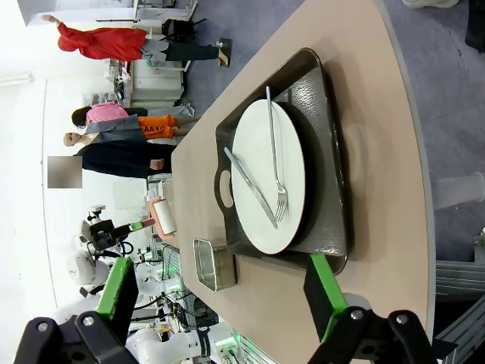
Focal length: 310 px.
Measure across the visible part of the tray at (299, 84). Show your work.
Physical size ≈ 29.8 cm
Edges: (269, 78), (289, 266)
Size in pixels = √((289 − 269)² + (266 − 78)²) = 189 px
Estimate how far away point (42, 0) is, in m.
3.385
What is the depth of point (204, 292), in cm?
99.4
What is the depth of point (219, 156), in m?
0.710
